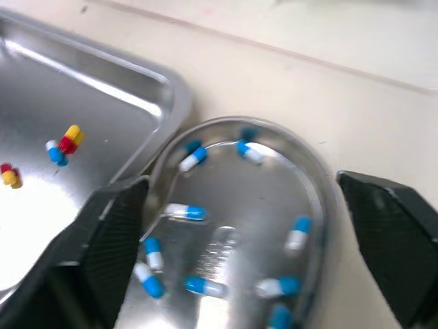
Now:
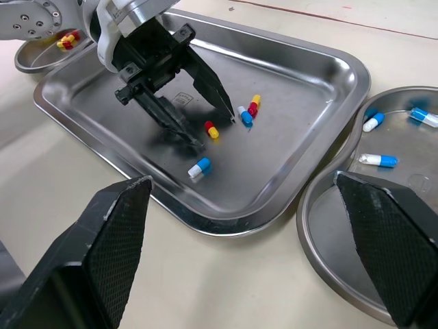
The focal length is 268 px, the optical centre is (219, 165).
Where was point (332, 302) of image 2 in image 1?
out of view
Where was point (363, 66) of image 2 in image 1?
[187, 86]
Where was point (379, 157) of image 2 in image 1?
[186, 207]
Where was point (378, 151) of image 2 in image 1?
[191, 199]
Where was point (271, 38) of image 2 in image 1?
[99, 50]
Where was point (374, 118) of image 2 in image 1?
[193, 155]
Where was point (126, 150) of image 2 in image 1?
out of view
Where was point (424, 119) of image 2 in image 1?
[248, 154]
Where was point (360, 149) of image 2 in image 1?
[172, 195]
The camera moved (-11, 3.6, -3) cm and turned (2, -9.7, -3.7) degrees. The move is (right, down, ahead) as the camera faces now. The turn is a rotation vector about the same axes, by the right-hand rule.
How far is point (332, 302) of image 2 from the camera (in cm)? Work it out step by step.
Match in image 1: out of view, so can't triangulate
Estimated depth ≈ 14.5 cm
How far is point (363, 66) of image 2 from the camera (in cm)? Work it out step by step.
Match in image 1: (187, 86)
Lens distortion: small
Corrected for the turn = (187, 86) rotated by (-2, 9.7, 3.7) degrees = (237, 96)
Shift in x = 237 - 363 = -126 px
Pixels from centre = 237 - 219 = 18 px
Depth = (focal length · move right - pixels from centre · move ahead) / shift = (268 · (-11) - 18 · (-3)) / (-126) = (-2948 - (-54)) / (-126) = -2894 / (-126) = 23.0 cm
